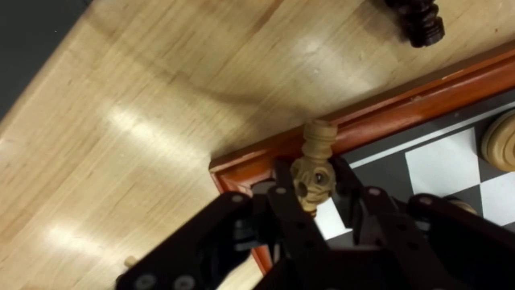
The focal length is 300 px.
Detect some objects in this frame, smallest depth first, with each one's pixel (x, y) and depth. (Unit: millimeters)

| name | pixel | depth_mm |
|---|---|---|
| dark brown chess piece | [421, 23] | 144 |
| chessboard with wooden frame | [491, 73] | 155 |

